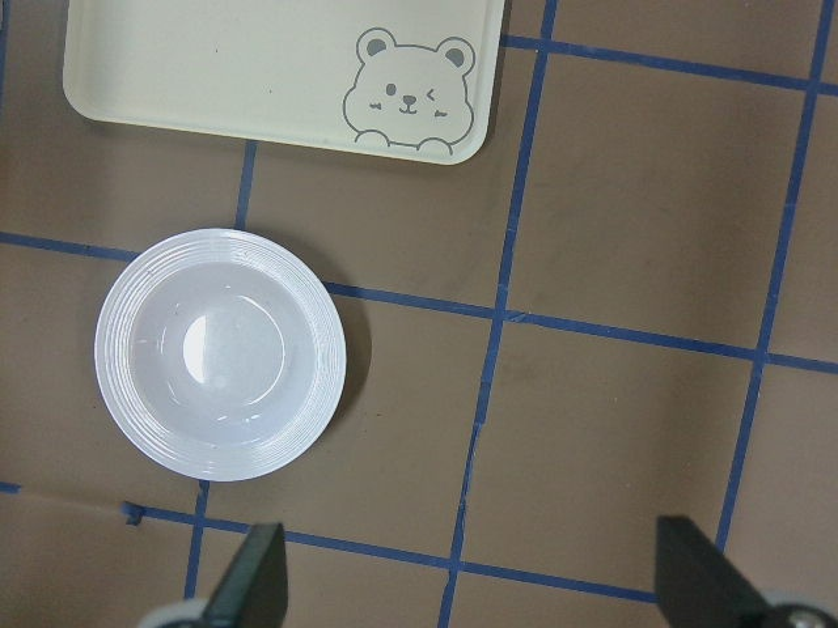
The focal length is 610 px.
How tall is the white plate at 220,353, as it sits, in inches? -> approximately 1.3 inches
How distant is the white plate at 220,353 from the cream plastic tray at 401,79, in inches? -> approximately 11.6 inches
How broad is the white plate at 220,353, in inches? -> approximately 8.6 inches
